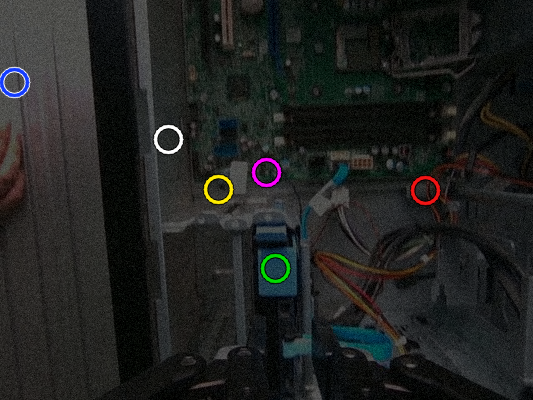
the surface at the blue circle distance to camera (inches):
13.1
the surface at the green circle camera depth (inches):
7.1
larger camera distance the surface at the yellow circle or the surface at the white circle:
surface at the yellow circle
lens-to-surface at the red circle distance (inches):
12.3
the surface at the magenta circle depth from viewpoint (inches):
12.3
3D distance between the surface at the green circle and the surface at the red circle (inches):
8.0
